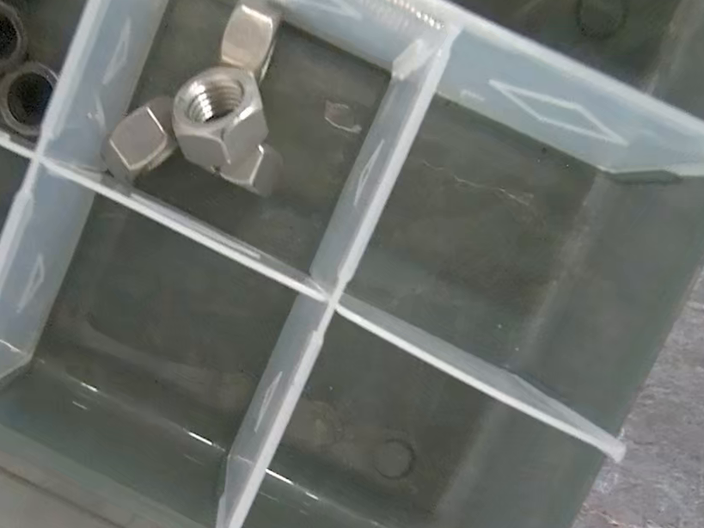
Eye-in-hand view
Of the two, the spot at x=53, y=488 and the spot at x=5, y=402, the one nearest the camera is the spot at x=5, y=402.
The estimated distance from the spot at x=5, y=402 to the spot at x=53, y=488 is 4.6 centimetres.
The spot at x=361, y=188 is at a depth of 15.3 centimetres.
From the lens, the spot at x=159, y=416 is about 18.1 centimetres away.
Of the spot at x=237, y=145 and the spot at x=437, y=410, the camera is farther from the spot at x=437, y=410.
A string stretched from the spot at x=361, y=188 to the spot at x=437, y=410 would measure 7.9 centimetres.
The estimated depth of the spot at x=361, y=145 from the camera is 18.2 centimetres.
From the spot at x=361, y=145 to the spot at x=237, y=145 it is 4.6 centimetres.
